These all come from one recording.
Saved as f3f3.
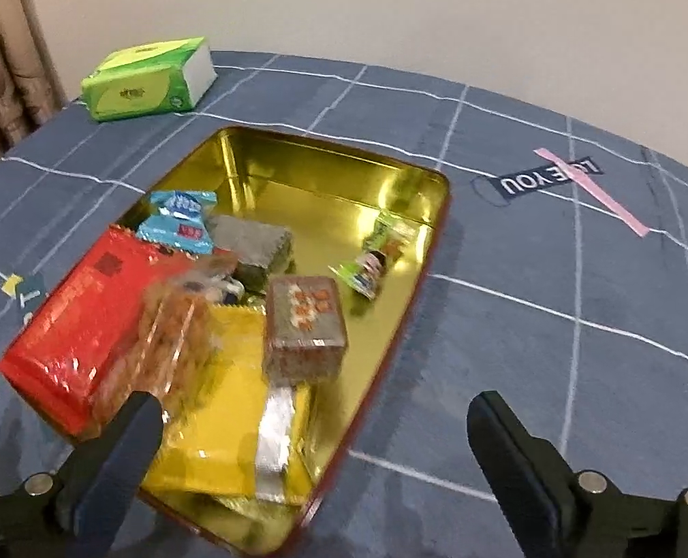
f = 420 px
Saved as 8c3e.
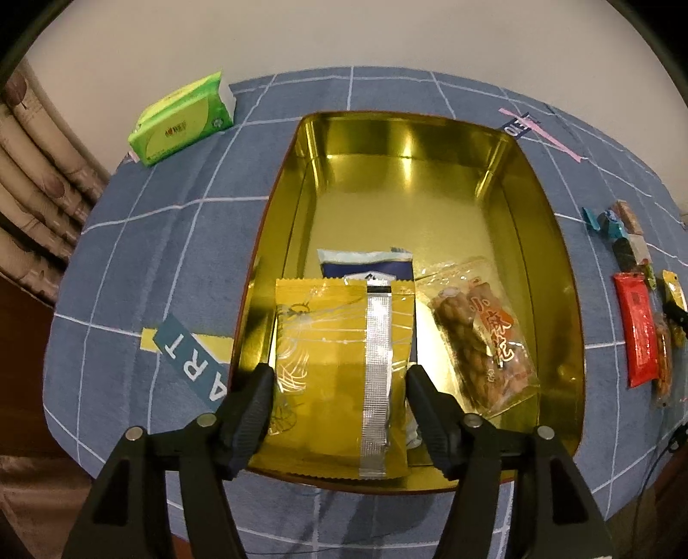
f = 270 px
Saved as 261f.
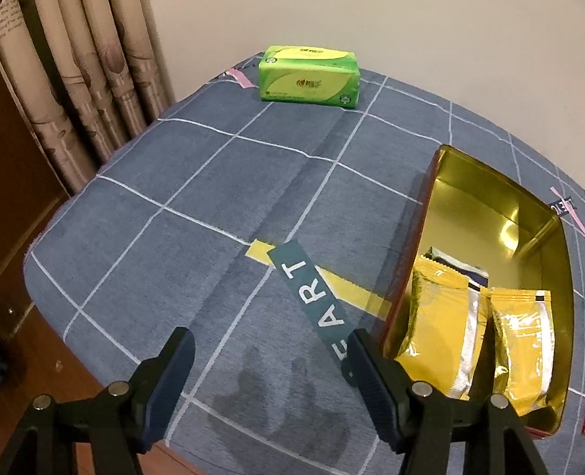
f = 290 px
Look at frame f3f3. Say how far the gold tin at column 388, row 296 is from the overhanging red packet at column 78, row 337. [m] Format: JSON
{"estimate_m": 0.174}
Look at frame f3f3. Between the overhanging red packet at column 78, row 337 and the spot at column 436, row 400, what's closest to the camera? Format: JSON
{"estimate": "overhanging red packet at column 78, row 337"}
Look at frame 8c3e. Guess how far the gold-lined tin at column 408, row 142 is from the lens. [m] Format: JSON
{"estimate_m": 0.188}
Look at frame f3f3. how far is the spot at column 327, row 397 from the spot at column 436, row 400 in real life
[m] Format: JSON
{"estimate_m": 0.057}
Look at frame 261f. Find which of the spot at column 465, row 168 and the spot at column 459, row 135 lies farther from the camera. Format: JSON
{"estimate": "spot at column 459, row 135"}
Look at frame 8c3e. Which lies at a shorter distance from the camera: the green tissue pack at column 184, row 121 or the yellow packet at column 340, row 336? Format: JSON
{"estimate": "yellow packet"}
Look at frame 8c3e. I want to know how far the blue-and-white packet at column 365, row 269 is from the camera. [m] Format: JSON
{"estimate_m": 0.150}
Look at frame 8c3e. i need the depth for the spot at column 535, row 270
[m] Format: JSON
{"estimate_m": 0.147}
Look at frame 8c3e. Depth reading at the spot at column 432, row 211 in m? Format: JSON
{"estimate_m": 0.183}
